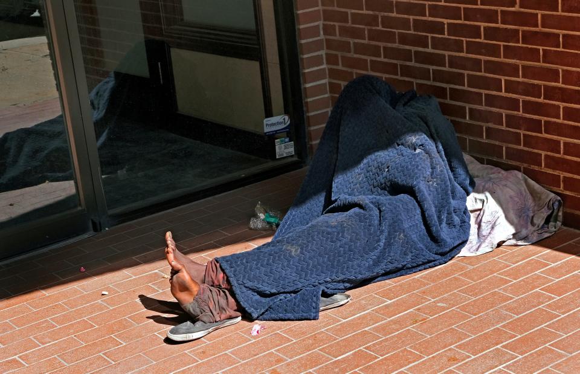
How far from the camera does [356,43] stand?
603 cm

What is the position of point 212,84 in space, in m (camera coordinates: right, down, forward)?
(-0.55, -0.74, 6.00)

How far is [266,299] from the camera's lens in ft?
13.9

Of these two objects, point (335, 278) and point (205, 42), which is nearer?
point (335, 278)

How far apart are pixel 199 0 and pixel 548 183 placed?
8.66ft

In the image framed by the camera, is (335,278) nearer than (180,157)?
Yes

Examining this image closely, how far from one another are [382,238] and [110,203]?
84.2 inches

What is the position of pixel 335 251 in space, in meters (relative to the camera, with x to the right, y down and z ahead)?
(0.24, 0.34, 4.33)

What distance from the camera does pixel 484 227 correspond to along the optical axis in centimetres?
475

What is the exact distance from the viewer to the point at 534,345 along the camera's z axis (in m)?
3.69

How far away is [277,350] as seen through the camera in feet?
12.7

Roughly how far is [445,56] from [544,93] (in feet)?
2.57

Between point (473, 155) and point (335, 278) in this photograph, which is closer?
point (335, 278)

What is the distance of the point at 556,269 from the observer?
4395 mm

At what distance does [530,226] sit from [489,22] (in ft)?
4.07

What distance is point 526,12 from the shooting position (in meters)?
4.75

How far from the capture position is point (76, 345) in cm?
415

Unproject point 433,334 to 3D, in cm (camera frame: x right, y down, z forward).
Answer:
(66, 68, 387)

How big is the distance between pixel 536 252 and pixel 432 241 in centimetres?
59

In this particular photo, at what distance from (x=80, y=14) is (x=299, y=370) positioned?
281cm

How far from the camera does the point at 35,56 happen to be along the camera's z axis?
514 centimetres
